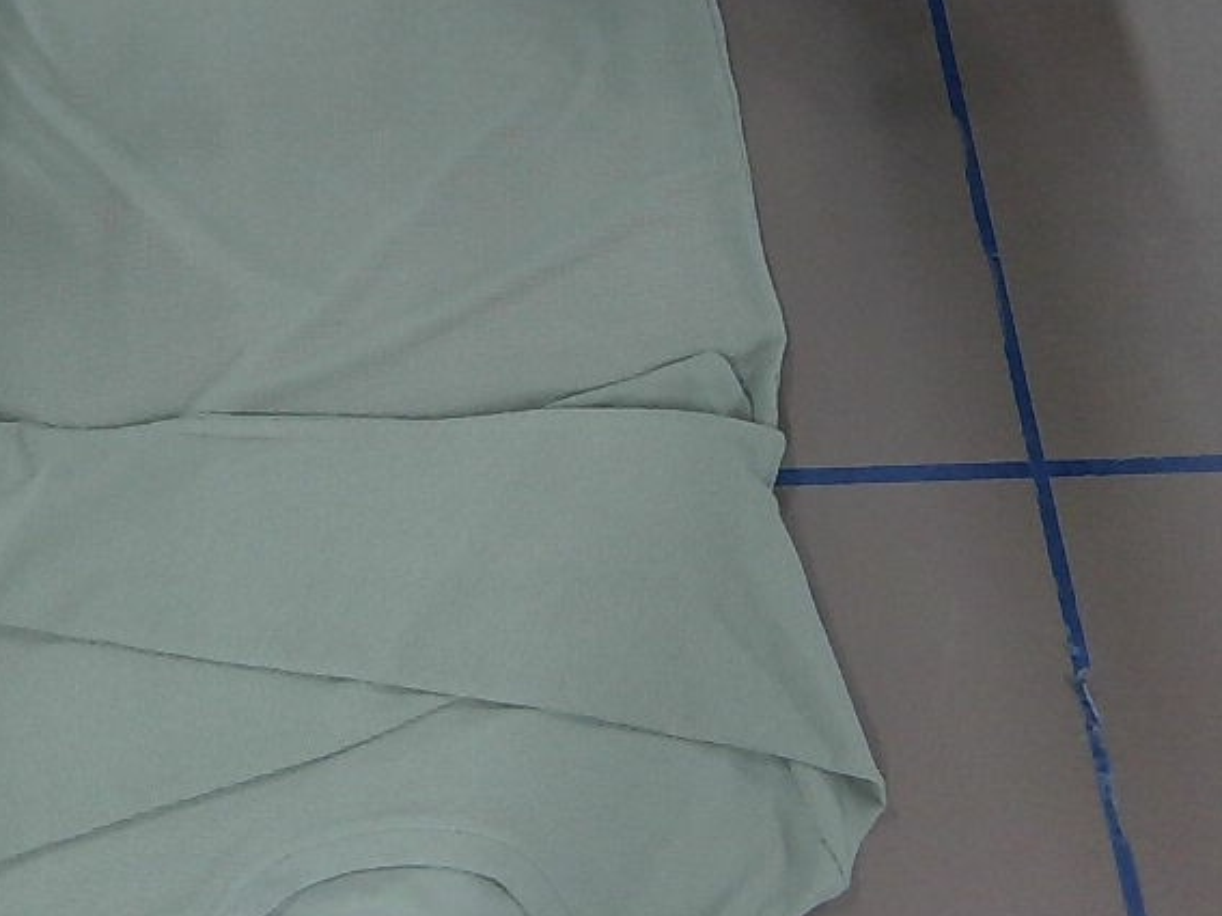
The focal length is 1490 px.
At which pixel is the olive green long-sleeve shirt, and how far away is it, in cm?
(363, 600), 80.1 cm
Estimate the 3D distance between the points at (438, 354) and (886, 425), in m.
0.265
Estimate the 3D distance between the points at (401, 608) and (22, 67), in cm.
41.6
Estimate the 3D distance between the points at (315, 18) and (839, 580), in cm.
47.2
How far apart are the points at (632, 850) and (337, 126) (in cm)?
45.3
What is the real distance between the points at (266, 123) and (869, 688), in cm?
48.4
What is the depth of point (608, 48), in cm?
96.0
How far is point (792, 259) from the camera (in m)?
0.911
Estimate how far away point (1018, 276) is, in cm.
91.4
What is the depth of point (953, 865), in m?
0.762
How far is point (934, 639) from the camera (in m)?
0.815
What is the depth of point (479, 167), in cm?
92.0
